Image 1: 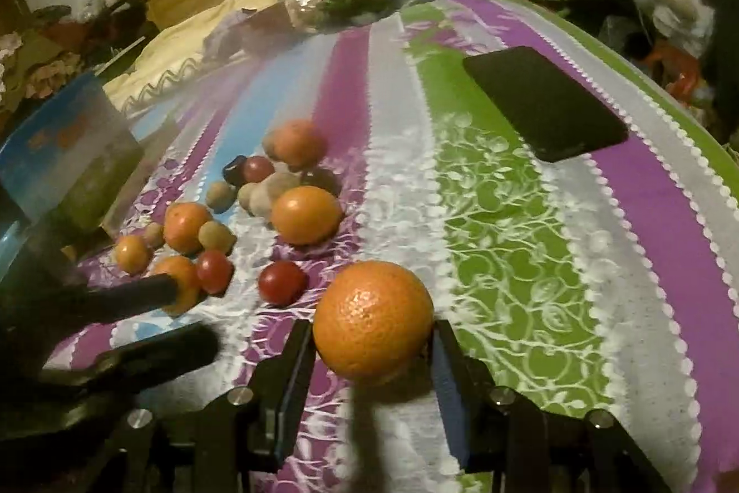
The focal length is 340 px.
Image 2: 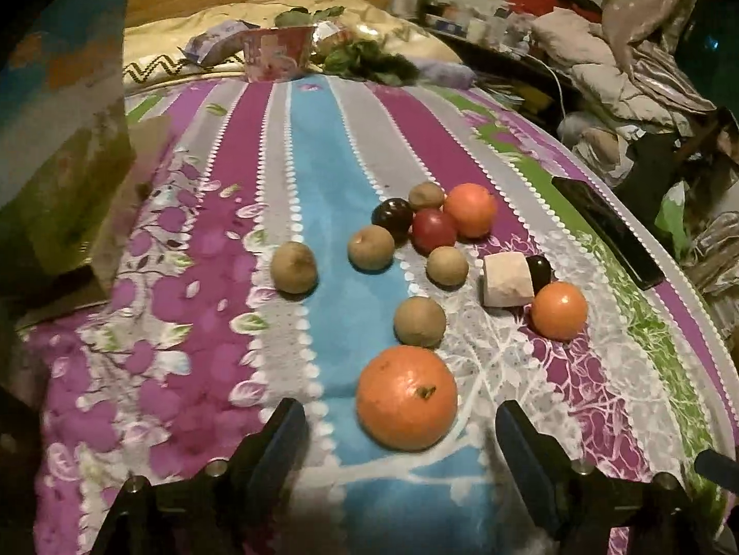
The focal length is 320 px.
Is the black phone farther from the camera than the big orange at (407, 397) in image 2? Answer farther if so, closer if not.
farther
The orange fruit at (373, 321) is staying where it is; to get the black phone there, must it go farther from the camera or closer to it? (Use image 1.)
closer
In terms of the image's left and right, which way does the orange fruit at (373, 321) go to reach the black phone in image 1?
right
